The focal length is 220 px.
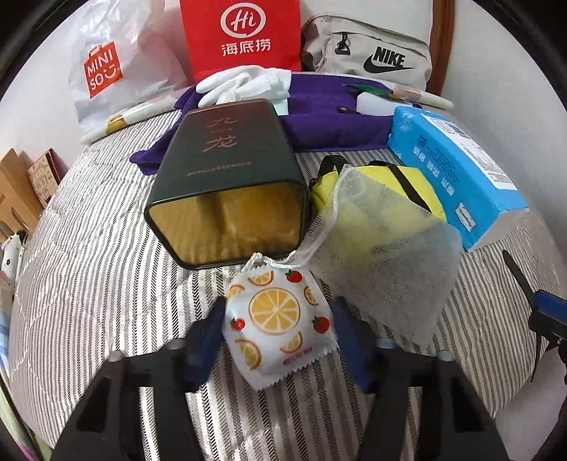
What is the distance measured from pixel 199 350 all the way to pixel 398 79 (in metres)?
0.575

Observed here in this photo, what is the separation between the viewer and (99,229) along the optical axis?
161mm

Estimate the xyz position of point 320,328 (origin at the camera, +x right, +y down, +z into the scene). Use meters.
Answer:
(0.022, 0.045, 0.112)

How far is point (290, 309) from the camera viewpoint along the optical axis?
0.379 feet

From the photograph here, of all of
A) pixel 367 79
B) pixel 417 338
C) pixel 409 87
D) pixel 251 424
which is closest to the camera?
pixel 251 424

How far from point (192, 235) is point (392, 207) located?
123 millimetres

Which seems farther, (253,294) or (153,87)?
(153,87)

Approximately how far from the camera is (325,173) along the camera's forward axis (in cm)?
14.4

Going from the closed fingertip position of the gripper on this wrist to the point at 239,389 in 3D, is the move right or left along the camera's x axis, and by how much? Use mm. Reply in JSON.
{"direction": "left", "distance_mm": 22}

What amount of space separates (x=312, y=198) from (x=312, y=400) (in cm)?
11.8

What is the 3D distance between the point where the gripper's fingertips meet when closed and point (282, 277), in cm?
1.7

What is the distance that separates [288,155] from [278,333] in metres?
0.092

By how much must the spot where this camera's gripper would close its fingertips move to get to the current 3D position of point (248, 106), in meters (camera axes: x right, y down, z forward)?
(-0.024, -0.142, 0.011)

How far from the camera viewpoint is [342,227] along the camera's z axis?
0.384 feet

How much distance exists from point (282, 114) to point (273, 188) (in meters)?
0.181

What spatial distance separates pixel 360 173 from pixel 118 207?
22.4 cm

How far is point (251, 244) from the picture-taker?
124mm

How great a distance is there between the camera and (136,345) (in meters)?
0.107

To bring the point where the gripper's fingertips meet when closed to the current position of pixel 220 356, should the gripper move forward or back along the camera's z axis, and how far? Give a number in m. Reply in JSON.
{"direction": "back", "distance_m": 0.023}

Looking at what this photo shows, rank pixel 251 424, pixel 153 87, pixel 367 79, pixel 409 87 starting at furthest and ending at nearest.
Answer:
1. pixel 409 87
2. pixel 367 79
3. pixel 153 87
4. pixel 251 424

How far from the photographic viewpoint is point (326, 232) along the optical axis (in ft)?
0.375

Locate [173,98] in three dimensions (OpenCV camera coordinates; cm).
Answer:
(-18.9, -26.2, 28.5)

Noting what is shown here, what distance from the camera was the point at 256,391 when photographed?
0.097m

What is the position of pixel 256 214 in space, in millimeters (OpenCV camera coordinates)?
(-12, -15, 104)

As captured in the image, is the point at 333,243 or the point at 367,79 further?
the point at 367,79

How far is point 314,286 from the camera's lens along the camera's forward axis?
4.93 inches

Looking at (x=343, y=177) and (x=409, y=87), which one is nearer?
(x=343, y=177)
